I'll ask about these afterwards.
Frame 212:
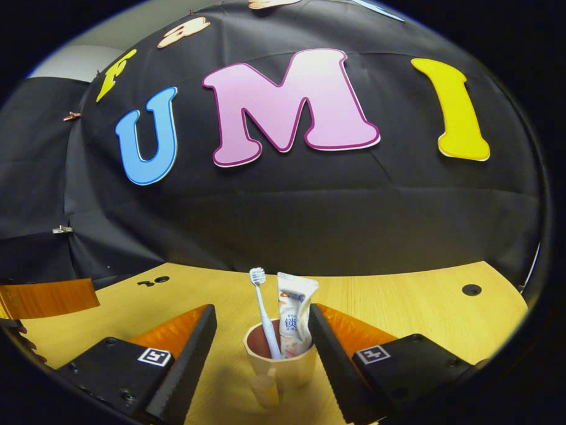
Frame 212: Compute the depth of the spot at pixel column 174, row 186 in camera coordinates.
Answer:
482 millimetres.
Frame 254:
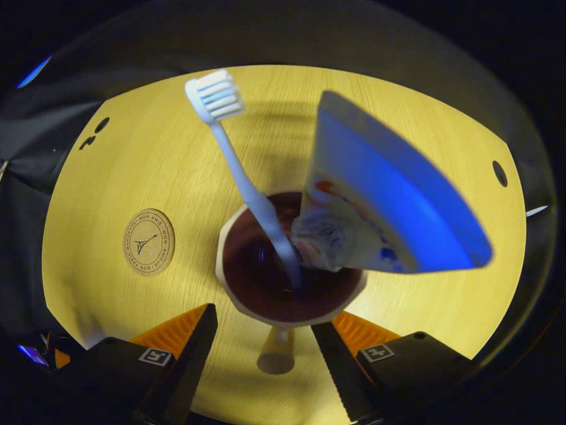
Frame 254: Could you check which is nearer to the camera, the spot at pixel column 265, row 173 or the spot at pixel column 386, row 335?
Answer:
The spot at pixel column 386, row 335.
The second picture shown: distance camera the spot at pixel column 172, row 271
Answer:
193 millimetres.
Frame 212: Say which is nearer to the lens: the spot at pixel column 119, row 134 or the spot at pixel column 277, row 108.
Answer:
The spot at pixel column 277, row 108.
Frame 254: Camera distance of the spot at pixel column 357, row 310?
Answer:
169 millimetres.
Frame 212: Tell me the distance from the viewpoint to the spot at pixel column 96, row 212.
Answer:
569 millimetres.
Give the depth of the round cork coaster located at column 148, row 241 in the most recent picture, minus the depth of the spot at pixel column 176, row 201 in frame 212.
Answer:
-300 millimetres.
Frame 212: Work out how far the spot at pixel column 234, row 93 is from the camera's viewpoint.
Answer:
365 millimetres.
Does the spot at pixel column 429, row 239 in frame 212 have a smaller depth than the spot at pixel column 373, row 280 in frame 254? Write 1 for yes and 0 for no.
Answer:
0
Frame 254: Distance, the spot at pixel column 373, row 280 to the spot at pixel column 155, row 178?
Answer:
301 millimetres.
